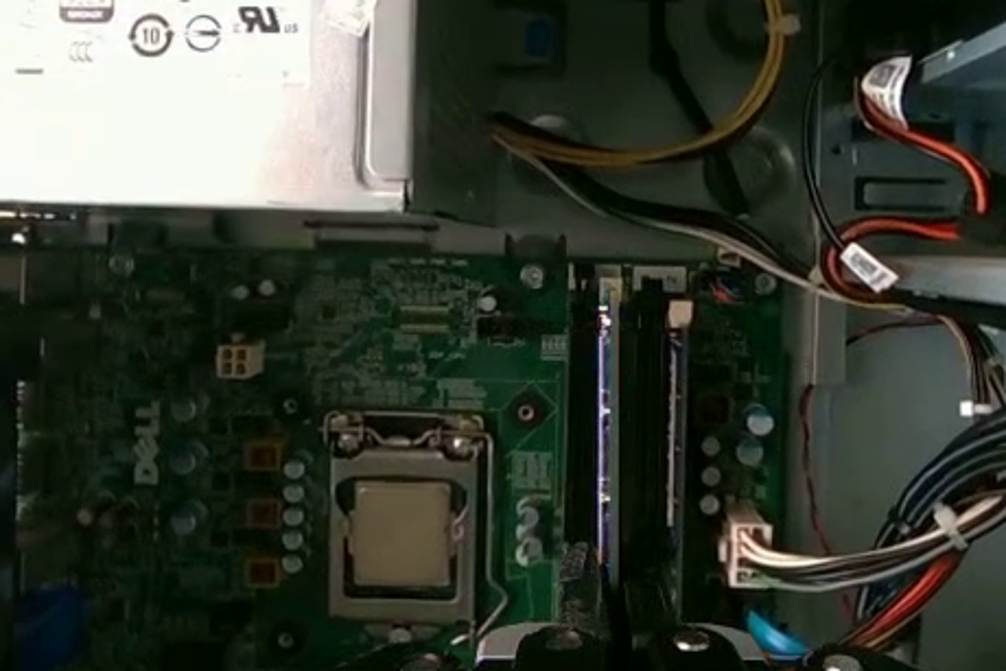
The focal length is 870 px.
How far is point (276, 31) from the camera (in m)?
0.133
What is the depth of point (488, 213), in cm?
26.3
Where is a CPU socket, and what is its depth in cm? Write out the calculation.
Location: (407, 505)
Endpoints: (406, 414), (406, 624)
Size in pixels = 624 − 414 = 210 px
Actual size ≈ 6.5 cm
Distance = focal length × actual size / size in pixels = 870 × 6.5 / 210 = 26.9 cm
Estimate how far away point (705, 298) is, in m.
0.273
